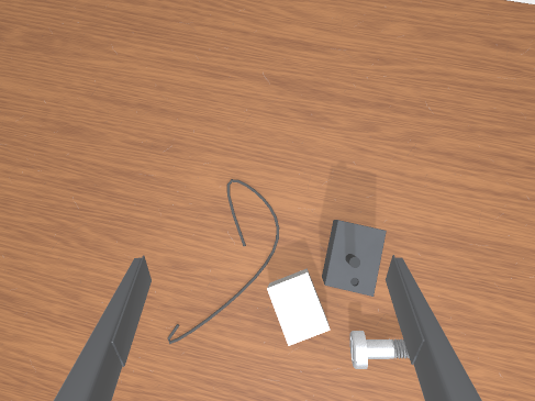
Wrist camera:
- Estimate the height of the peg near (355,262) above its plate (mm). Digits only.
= 31
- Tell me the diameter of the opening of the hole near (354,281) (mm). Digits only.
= 8
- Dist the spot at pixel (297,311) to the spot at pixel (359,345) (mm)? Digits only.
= 73
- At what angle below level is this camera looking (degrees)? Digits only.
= 84
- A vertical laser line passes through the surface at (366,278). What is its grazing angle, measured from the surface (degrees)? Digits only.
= 90
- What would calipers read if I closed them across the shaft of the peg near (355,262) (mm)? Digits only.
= 10
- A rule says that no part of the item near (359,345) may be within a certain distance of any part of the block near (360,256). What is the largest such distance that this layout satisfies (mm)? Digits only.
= 44
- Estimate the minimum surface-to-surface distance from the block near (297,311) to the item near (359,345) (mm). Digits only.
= 25
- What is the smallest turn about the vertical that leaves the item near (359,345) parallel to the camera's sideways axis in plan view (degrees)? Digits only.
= 2
